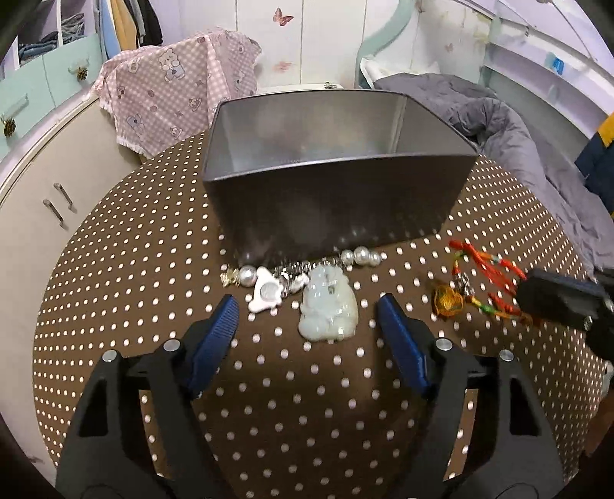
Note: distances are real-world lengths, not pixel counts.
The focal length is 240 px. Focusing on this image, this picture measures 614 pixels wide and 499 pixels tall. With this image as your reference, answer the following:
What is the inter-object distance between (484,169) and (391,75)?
1.348 meters

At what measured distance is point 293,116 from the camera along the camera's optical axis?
156mm

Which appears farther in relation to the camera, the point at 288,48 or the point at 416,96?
the point at 288,48

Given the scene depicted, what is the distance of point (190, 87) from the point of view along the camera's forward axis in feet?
2.073

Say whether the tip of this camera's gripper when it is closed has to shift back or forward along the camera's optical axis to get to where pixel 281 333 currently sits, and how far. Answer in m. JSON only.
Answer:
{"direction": "back", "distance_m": 0.020}

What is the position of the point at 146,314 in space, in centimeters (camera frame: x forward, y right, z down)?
(11.2, -9.6, 4.5)

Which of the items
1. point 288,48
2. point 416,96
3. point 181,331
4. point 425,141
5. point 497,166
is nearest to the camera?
point 181,331

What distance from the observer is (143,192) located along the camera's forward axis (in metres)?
0.179

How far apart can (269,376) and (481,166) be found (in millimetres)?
291

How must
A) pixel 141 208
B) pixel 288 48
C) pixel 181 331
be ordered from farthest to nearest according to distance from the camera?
pixel 288 48
pixel 141 208
pixel 181 331

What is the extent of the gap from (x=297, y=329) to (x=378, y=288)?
5.0 cm

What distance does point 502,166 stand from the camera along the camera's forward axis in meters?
0.559

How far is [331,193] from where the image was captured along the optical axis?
0.331 ft

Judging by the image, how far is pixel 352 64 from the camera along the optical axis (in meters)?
1.236

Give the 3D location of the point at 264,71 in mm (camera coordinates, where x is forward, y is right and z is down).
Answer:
(1207, -275, -1046)

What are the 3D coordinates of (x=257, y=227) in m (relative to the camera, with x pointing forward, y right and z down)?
(0.107, -0.023, -0.005)

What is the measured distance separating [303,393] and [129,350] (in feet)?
0.334

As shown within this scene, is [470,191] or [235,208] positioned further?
[470,191]

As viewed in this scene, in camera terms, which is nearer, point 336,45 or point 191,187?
point 191,187

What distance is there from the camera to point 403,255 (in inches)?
5.52

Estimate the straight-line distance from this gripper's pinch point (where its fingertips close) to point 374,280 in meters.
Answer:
0.040

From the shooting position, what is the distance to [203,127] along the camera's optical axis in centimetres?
75.1

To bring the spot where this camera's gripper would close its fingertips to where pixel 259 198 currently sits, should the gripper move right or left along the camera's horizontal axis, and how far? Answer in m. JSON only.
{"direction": "left", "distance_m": 0.019}

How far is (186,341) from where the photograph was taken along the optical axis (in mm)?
74

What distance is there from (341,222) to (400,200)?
33 mm

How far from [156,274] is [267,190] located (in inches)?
3.90

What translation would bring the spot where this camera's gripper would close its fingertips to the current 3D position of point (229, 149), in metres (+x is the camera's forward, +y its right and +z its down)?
(0.021, -0.055, -0.096)
